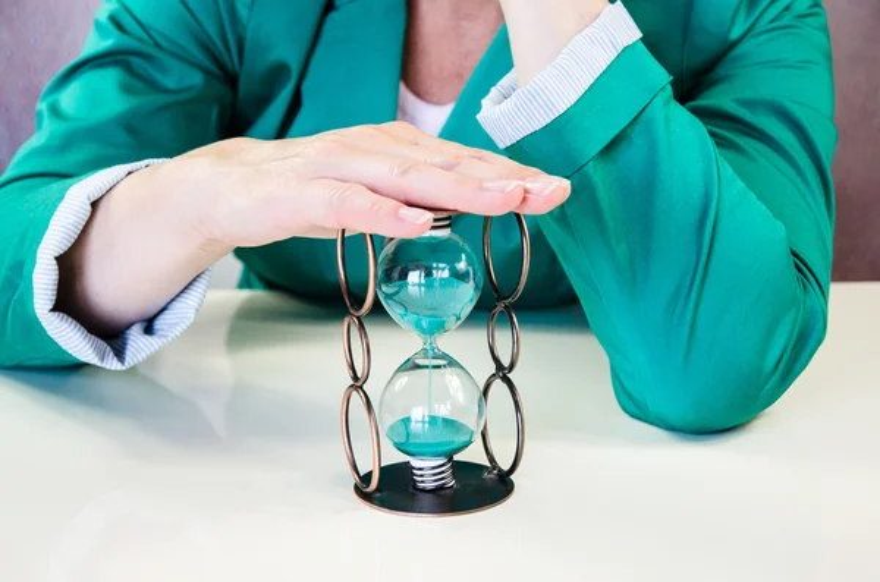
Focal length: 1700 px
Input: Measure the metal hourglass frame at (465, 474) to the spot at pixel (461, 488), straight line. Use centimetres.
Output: 2.2 centimetres
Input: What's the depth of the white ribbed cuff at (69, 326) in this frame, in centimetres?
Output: 93.7 centimetres
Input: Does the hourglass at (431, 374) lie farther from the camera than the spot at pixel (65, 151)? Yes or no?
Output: no
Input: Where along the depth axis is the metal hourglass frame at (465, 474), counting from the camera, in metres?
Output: 0.788 metres
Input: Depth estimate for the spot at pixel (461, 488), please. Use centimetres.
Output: 76.7 centimetres
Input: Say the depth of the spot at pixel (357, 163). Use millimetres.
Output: 758 millimetres
